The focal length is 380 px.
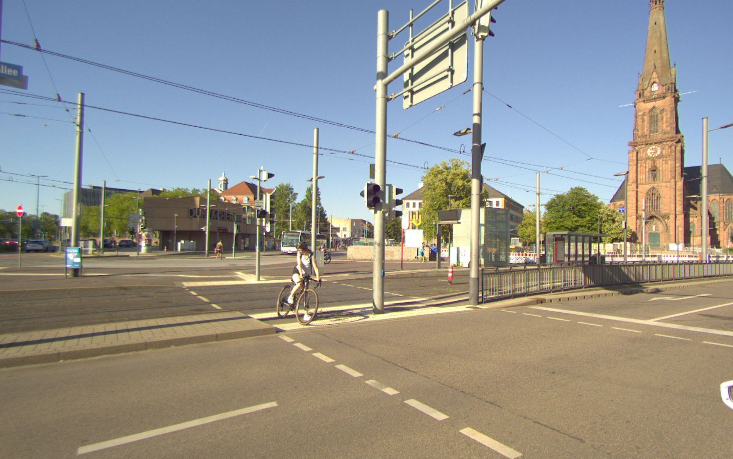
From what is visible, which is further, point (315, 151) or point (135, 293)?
point (315, 151)

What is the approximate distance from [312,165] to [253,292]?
9035 mm

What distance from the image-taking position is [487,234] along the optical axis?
91.1ft

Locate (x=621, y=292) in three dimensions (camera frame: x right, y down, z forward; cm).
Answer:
(937, 220, 1386)

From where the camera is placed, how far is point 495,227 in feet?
93.0

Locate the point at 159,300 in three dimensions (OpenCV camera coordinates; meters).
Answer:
(-5.64, 1.84, 10.41)

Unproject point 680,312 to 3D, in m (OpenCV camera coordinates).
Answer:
(7.63, 1.93, 9.13)

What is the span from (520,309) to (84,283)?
1345 centimetres

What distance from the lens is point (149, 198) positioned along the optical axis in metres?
56.6

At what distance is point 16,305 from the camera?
9.06m

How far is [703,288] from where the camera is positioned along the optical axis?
15.4 metres

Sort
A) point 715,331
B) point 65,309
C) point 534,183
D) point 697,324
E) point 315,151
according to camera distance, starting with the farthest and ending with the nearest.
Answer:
point 534,183 → point 315,151 → point 65,309 → point 697,324 → point 715,331

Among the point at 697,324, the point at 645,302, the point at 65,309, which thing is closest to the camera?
the point at 697,324

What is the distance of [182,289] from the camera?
1269 centimetres

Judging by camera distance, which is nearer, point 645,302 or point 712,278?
point 645,302

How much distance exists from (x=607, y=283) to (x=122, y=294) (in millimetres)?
17167

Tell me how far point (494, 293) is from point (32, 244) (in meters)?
52.6

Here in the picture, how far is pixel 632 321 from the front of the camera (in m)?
7.86

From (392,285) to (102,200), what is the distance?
36536mm

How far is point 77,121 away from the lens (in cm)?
1681

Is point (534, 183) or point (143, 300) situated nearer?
point (143, 300)

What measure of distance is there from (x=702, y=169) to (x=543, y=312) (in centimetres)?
2087

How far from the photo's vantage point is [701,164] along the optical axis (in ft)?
72.2
